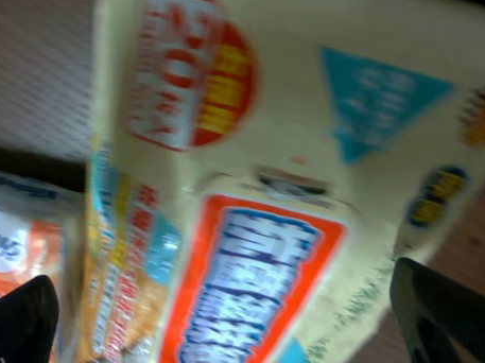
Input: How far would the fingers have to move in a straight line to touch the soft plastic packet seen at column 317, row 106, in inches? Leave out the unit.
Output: 2.3
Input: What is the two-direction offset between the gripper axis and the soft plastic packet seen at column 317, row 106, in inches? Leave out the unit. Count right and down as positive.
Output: 1.0, -2.0
